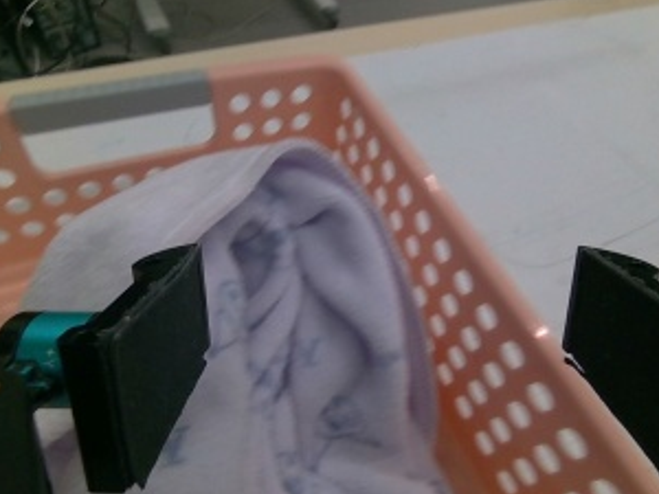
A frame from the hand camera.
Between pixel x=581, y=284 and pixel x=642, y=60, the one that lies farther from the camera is pixel x=642, y=60.
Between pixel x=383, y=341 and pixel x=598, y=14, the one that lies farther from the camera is pixel x=598, y=14.
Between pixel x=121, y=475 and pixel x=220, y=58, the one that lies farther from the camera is pixel x=220, y=58.
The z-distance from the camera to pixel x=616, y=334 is 8.2 cm.
